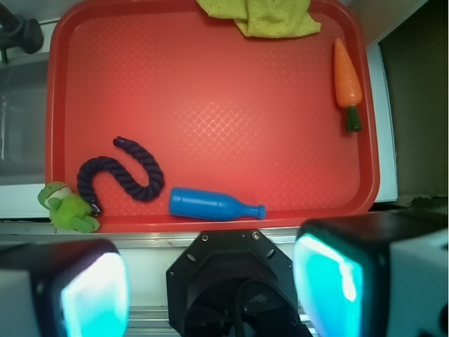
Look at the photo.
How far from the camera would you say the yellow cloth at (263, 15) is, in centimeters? Looks like 26.0 centimeters.
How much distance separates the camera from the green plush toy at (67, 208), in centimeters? It's roughly 22.7 centimeters from the lens.
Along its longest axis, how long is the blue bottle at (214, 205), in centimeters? 10.3 centimeters or so.
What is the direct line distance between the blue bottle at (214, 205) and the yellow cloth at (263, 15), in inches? Close to 8.9 inches.
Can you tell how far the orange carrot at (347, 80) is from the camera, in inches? I'd say 10.3 inches.
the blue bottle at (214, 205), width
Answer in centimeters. It's about 2.9 centimeters across.
